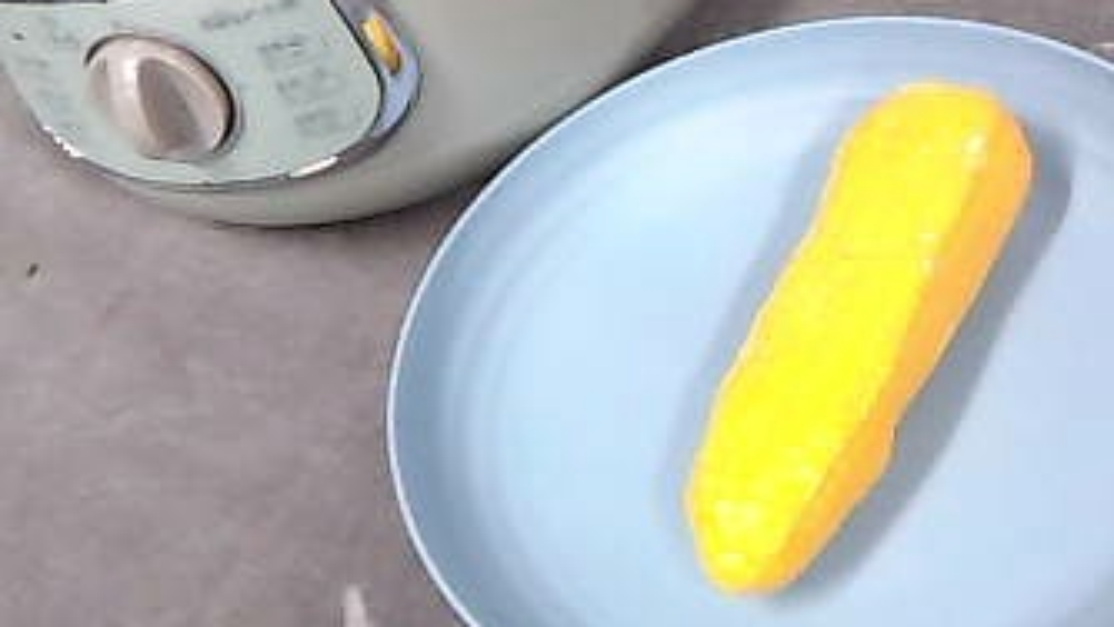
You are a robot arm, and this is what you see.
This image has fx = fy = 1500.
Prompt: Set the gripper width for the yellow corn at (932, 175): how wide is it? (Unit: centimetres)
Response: Around 4 centimetres

